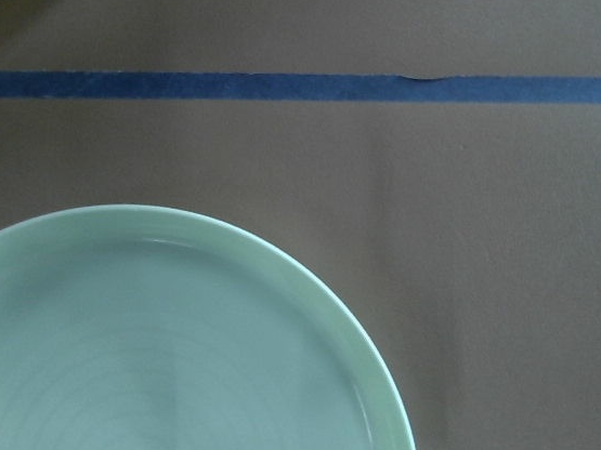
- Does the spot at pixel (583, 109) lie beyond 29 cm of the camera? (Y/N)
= N
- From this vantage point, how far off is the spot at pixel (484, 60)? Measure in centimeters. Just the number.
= 17.9
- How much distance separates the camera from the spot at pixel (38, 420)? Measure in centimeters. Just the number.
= 17.2
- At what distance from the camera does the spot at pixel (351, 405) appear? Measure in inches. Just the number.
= 6.6
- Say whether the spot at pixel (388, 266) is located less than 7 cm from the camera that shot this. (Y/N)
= N
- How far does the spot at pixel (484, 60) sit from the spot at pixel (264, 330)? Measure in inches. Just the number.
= 4.9
